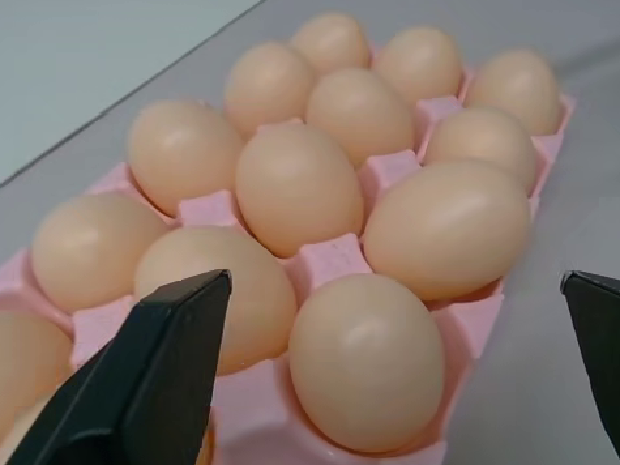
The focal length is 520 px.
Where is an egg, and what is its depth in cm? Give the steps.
Pixel: (367, 362)
Endpoints: (345, 275), (389, 451)
Size in pixels = √((389 − 345)² + (451 − 275)²) = 181 px
Real size ≈ 4.3 cm
Distance from the camera = focal length × real size ÷ size in pixels = 520 × 4.3 ÷ 181 = 12.4 cm
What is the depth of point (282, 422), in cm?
11.9
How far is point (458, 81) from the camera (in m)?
0.21
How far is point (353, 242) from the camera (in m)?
0.15
